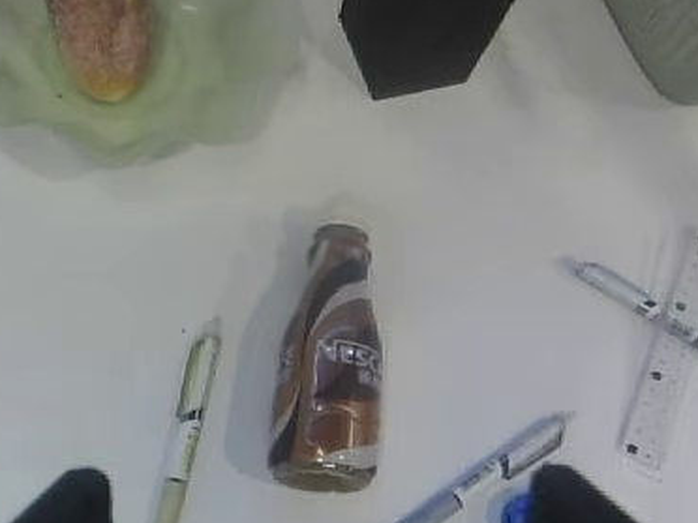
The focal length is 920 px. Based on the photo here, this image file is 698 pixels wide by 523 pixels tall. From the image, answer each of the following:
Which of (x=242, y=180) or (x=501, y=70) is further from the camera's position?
(x=501, y=70)

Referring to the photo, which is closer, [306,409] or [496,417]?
[306,409]

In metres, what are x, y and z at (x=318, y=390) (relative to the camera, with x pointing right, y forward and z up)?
(-0.016, 0.468, -0.066)

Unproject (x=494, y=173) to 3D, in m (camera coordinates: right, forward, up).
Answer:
(0.095, 0.615, 0.058)

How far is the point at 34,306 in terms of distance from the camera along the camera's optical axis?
0.507 meters

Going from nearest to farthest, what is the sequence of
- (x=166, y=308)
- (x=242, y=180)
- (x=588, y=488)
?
(x=588, y=488) < (x=166, y=308) < (x=242, y=180)

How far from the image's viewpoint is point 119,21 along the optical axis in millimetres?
532

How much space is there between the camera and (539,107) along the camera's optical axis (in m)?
0.647

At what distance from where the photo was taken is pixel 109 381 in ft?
1.639

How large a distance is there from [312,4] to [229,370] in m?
0.270

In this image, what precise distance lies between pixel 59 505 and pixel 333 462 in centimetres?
35.9

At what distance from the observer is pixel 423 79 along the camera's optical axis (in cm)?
61.8

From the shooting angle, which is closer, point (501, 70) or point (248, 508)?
point (248, 508)

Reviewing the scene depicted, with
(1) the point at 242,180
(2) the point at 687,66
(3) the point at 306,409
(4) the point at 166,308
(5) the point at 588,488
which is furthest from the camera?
(2) the point at 687,66

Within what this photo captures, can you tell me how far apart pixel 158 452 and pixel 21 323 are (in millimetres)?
105

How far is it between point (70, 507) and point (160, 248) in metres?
0.446

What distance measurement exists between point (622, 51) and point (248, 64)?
0.924 ft

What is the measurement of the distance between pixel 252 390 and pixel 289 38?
21.5cm

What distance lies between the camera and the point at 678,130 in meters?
0.664

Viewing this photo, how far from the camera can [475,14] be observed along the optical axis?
56.0 centimetres

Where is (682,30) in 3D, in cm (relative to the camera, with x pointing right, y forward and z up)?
(21.7, 62.5, 15.1)

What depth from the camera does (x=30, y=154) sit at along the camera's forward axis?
54.5 cm

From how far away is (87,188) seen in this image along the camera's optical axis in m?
0.544
